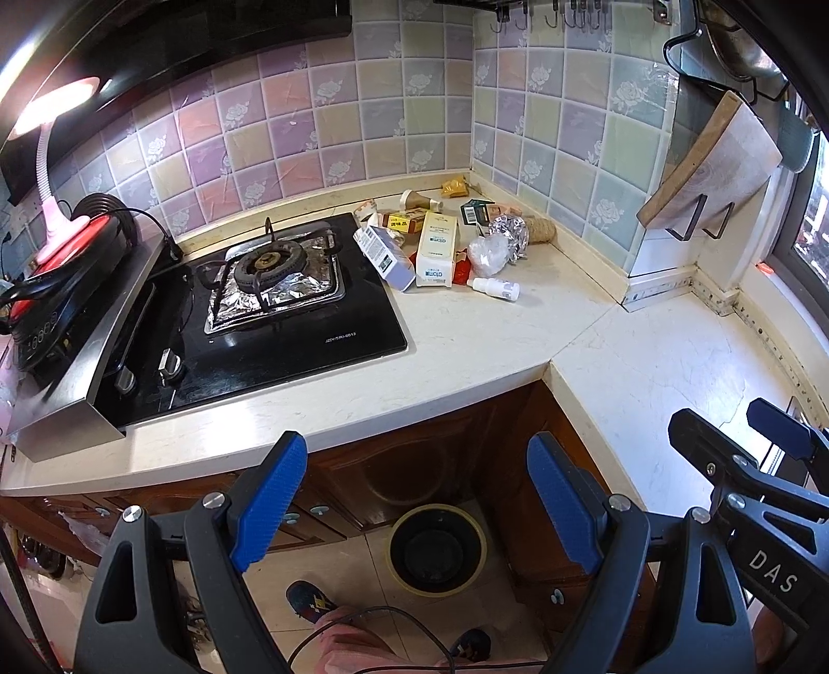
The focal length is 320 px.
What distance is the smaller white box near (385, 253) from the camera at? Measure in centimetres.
41.6
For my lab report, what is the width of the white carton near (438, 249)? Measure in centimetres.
5.2
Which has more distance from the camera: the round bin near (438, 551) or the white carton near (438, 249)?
round bin
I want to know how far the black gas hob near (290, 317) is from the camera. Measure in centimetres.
39.6
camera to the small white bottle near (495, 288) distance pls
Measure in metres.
0.403
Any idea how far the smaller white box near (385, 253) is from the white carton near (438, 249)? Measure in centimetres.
7.3
